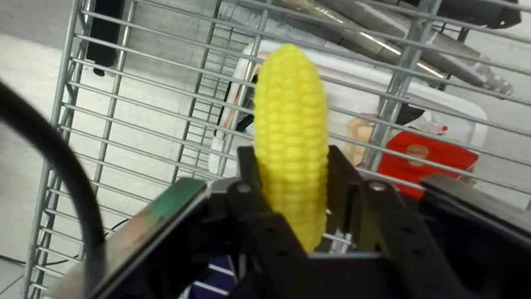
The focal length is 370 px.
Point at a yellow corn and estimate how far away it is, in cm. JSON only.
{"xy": [290, 102], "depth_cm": 14.6}
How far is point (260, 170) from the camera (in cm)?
15.4
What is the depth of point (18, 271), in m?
1.20
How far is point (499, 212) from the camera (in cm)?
11.3
